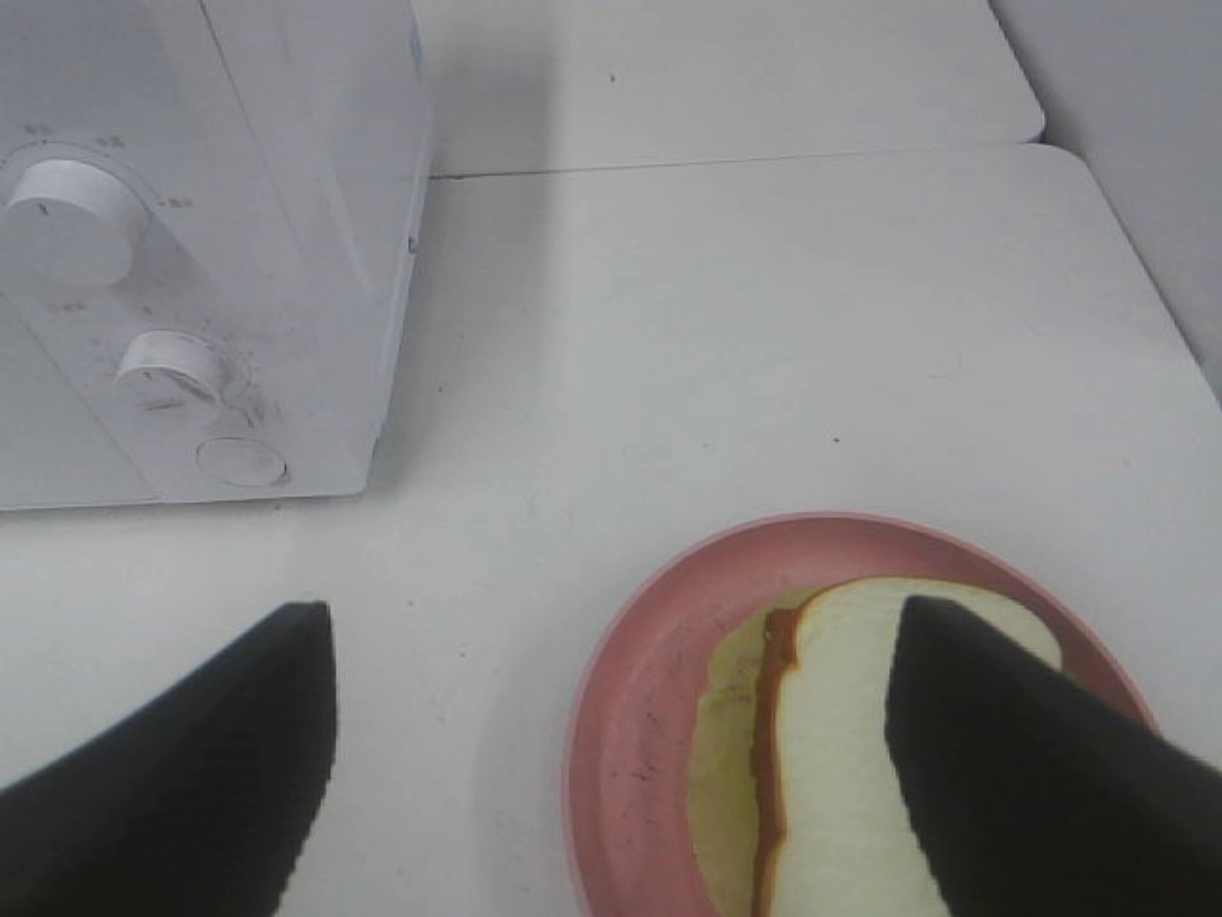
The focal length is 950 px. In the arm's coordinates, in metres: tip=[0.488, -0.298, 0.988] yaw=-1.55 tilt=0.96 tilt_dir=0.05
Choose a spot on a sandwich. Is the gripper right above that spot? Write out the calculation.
Sandwich: at (841, 765)
Where the gripper would land: below the picture
Gap right in the picture ≈ 0.071 m
Gap up in the picture ≈ 0.040 m
Picture right, in the arm's axes = (cos(yaw), sin(yaw)) = (cos(-1.55), sin(-1.55)) = (0.021, -1.000)
Picture up, in the arm's axes = (-sin(yaw), cos(yaw)) = (1.000, 0.021)
Move = gap right × picture right + gap up × picture up = 0.071 × (0.021, -1.000) + 0.040 × (1.000, 0.021) = (0.041, -0.070) m
Goal = tip + move = (0.488, -0.298) + (0.041, -0.070) = (0.529, -0.368) m
Length of the move = √(0.041² + (-0.070)²) = 0.081 m
Lined up (within 0.02 m)? 0.081 ≥ 0.02, so no
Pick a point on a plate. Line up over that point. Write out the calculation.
Plate: at (638, 709)
Where the gripper would land: below the picture
Gap right in the picture ≈ 0.007 m
Gap up in the picture ≈ 0.073 m
Picture right, in the arm's axes = (cos(yaw), sin(yaw)) = (cos(-1.55), sin(-1.55)) = (0.021, -1.000)
Picture up, in the arm's axes = (-sin(yaw), cos(yaw)) = (1.000, 0.021)
Move = gap right × picture right + gap up × picture up = 0.007 × (0.021, -1.000) + 0.073 × (1.000, 0.021) = (0.073, -0.005) m
Goal = tip + move = (0.488, -0.298) + (0.073, -0.005) = (0.561, -0.303) m
Length of the move = √(0.073² + (-0.005)²) = 0.073 m
Lined up to begin with (within 0.02 m)? 0.073 ≥ 0.02, so no
